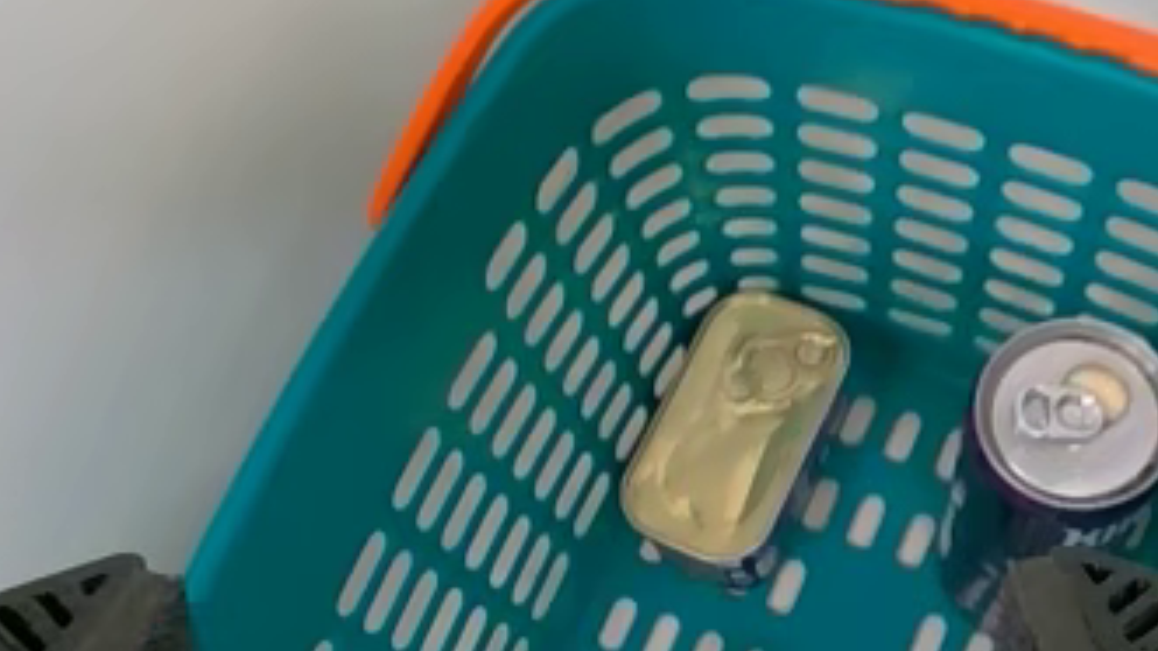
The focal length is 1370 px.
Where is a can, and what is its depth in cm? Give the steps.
Location: (1075, 421)
Opposite edges: (965, 443), (1144, 503)
Size in pixels = sqrt((1144 - 965)^2 + (503 - 443)^2) = 189 px
Physical size ≈ 4.9 cm
Depth = focal length * physical size / size in pixels = 1370 * 4.9 / 189 = 35.5 cm
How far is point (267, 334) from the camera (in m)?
0.480
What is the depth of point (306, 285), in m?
0.488
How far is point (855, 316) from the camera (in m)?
0.529
